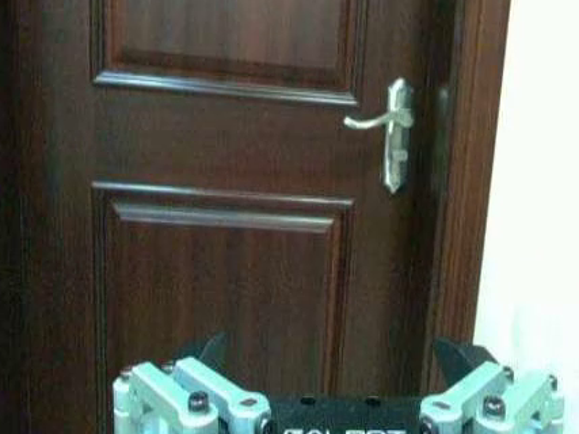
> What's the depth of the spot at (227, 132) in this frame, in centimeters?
83.8cm from the camera.
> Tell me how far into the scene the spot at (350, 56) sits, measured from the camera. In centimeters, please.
It's 81.9cm away.
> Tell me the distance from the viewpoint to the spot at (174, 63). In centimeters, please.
It's roughly 81.8cm from the lens.
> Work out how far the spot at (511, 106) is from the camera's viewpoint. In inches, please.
Approximately 30.3in.
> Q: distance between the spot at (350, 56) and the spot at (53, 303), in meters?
Just about 0.678m.
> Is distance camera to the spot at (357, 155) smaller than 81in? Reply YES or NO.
YES
